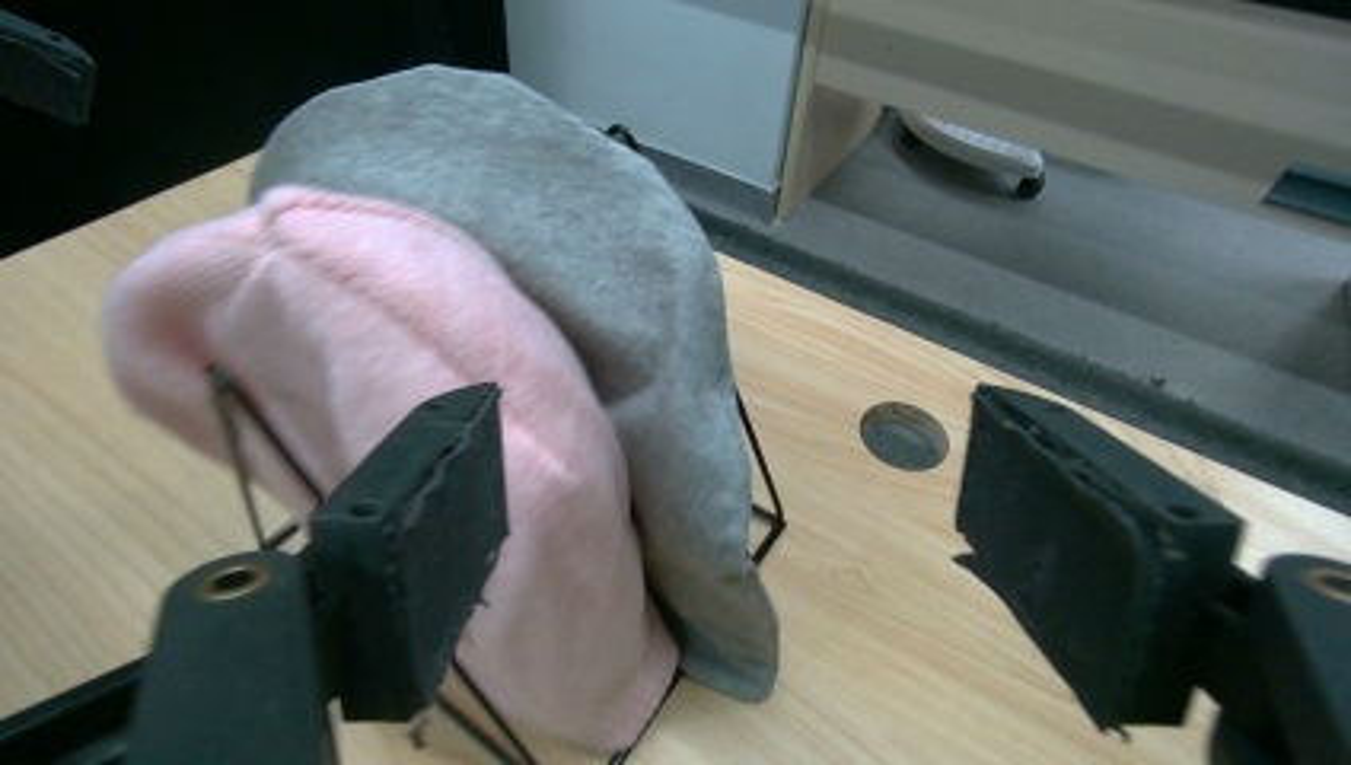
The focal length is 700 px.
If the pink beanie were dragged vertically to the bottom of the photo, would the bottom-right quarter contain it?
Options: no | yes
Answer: no
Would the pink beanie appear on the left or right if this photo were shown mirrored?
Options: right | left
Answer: right
